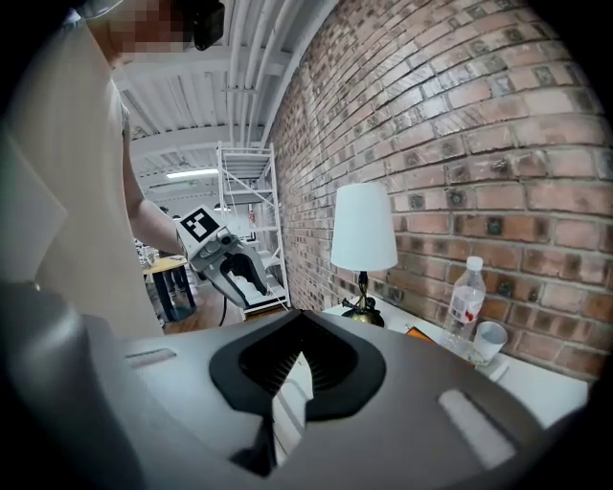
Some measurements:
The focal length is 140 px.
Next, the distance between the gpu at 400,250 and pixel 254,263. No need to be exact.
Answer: I can't see the gpu here.
